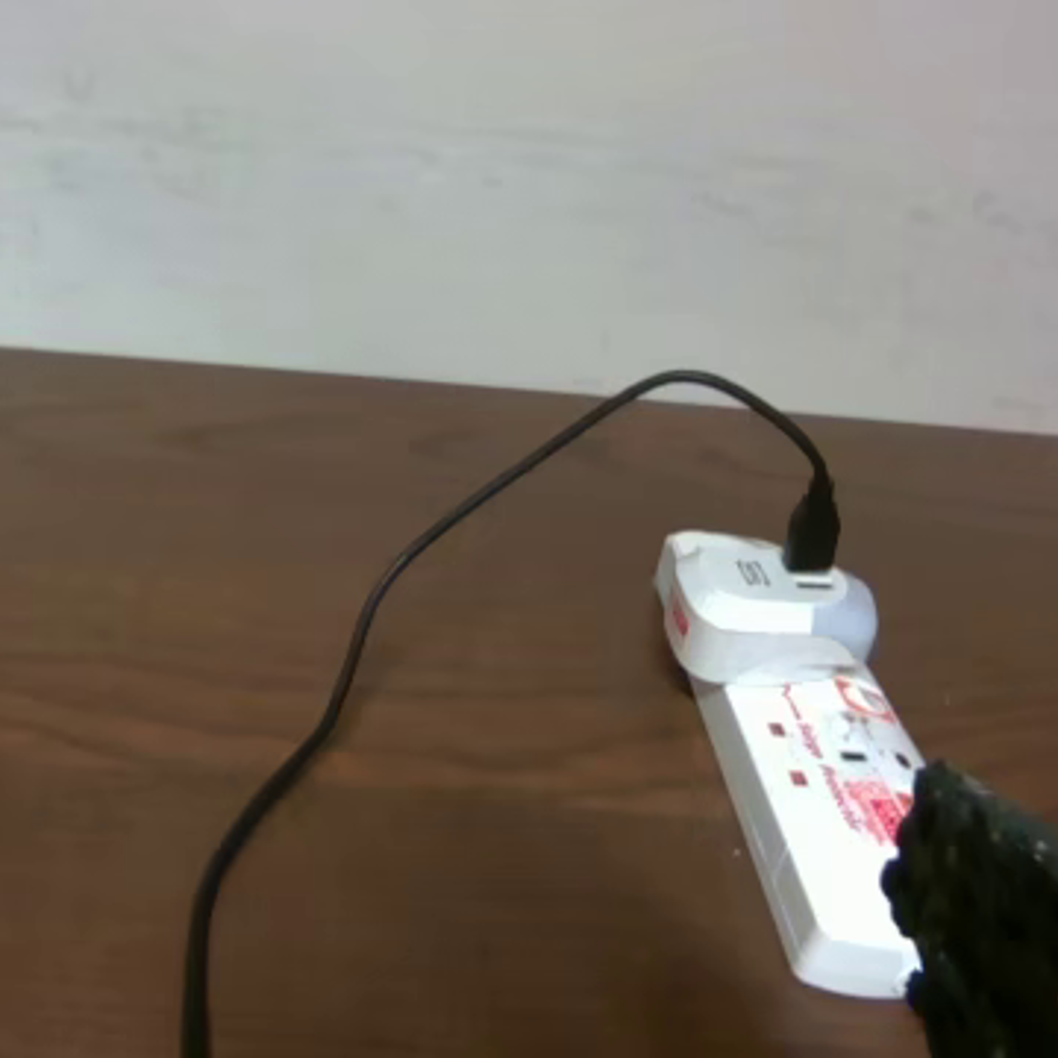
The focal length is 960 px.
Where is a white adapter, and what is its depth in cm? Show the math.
Location: (771, 630)
Edges: (727, 787), (897, 723)
Size in the image = sqrt((897 - 727)**2 + (787 - 723)**2) = 182 px
Real size ~ 6.3 cm
Depth = focal length * real size / size in the image = 960 * 6.3 / 182 = 33.2 cm
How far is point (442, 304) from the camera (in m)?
0.591
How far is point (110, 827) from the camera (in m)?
0.298
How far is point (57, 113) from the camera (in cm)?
54.2
